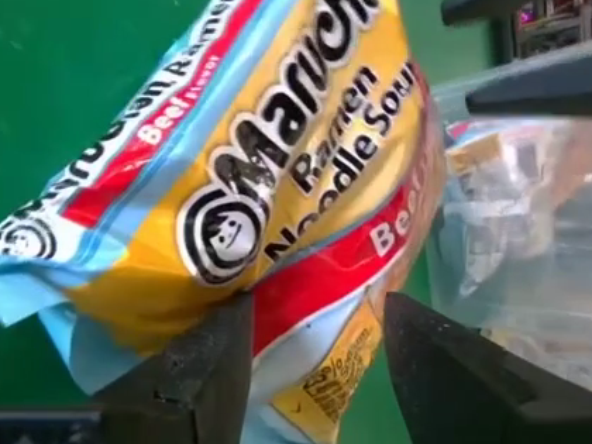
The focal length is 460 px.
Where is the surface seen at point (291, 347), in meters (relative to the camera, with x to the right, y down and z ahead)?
(-0.001, 0.029, 0.104)

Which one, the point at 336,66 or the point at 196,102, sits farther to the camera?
the point at 336,66

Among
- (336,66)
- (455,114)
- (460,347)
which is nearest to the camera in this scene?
(460,347)

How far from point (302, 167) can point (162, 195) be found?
1.25 inches

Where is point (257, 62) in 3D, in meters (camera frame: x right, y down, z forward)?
(-0.007, -0.029, 0.084)

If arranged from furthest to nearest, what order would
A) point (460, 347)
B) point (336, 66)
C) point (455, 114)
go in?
1. point (455, 114)
2. point (336, 66)
3. point (460, 347)

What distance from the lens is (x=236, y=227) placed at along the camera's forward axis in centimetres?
8.1

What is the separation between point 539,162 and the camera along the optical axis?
0.276m

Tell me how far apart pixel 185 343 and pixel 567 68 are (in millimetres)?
110

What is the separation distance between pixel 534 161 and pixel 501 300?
8.6 cm

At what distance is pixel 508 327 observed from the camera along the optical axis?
28.1cm

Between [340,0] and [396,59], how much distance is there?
23 mm

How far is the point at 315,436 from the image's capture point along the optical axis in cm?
11.6

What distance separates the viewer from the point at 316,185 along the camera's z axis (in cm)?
9.9

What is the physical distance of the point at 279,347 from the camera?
10.3 centimetres

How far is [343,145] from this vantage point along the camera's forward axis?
104 mm

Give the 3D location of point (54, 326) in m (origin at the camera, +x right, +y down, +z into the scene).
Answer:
(-0.041, 0.018, 0.075)

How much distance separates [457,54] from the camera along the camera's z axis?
0.345 meters

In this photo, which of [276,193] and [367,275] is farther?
[367,275]

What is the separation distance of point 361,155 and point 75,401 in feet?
0.269

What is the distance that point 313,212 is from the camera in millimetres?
100

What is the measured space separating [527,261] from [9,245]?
0.920 ft

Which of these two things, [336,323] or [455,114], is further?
[455,114]
